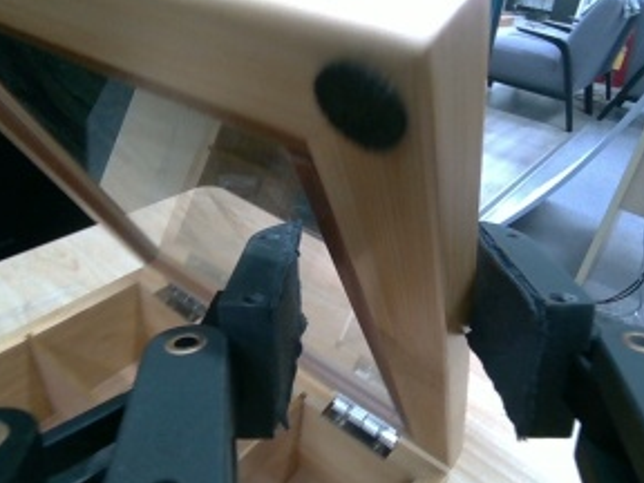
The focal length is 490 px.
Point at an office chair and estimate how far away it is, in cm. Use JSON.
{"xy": [564, 41], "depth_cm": 257.8}
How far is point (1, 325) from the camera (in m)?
0.367
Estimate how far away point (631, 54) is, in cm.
298.8
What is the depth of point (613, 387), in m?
0.063
